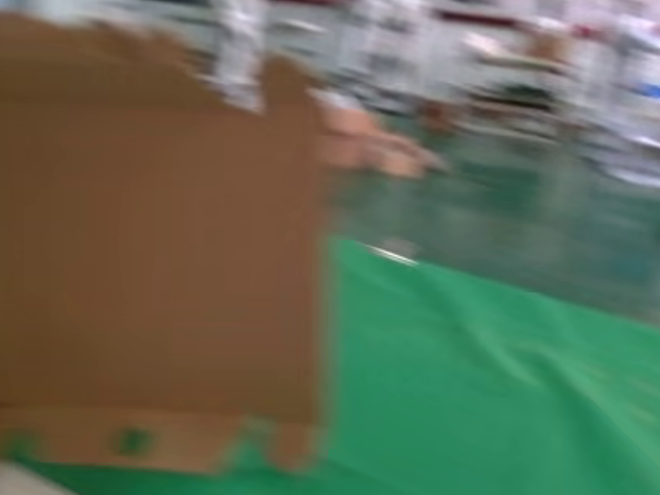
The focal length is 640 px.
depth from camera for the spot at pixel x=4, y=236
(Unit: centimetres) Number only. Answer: 42.7
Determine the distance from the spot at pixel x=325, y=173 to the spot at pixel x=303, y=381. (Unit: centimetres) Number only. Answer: 14.4
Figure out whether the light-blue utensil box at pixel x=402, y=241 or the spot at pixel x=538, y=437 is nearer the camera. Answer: Light-blue utensil box not found
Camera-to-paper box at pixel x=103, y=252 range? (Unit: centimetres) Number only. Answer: 41.9
